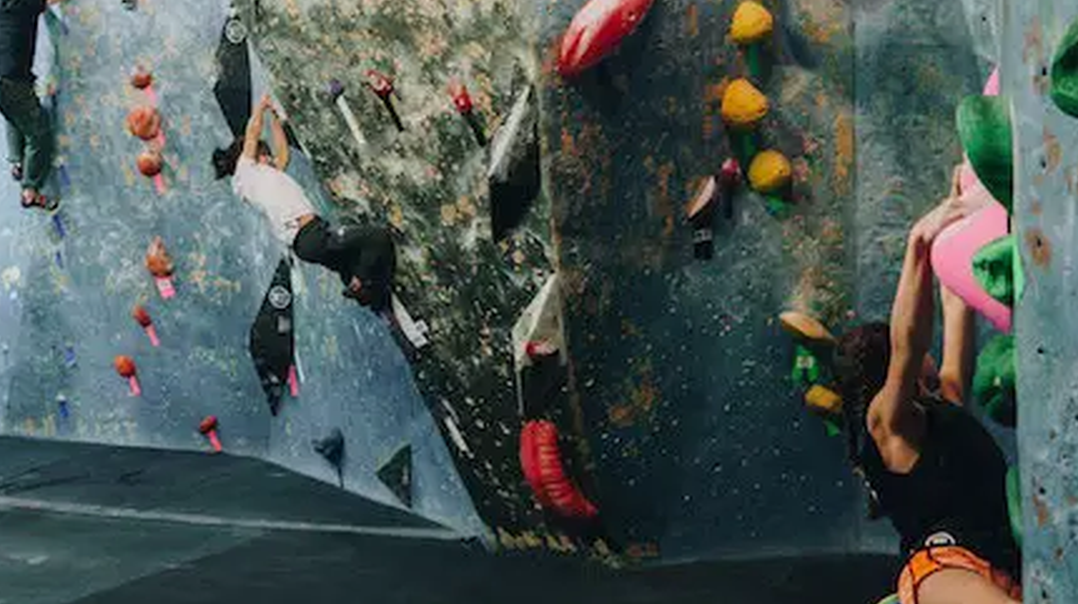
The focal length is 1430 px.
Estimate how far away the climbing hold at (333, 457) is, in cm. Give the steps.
Edge pixels: (312, 443), (343, 483)
Physical size ≈ 26.3 cm
Apparent size = √((343 − 312)² + (483 − 443)²) = 51 px
Distance = focal length × physical size / apparent size = 1430 × 26.3 / 51 = 737.4 cm
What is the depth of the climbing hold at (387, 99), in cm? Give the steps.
Edge pixels: (369, 73), (405, 126)
Physical size ≈ 24.4 cm
Apparent size = √((405 − 369)² + (126 − 73)²) = 64 px
Distance = focal length × physical size / apparent size = 1430 × 24.4 / 64 = 545.2 cm
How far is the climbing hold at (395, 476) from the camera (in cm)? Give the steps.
Edge pixels: (404, 444), (404, 507)
Physical size ≈ 30.1 cm
Apparent size = 507 − 444 = 63 px
Distance = focal length × physical size / apparent size = 1430 × 30.1 / 63 = 683.2 cm
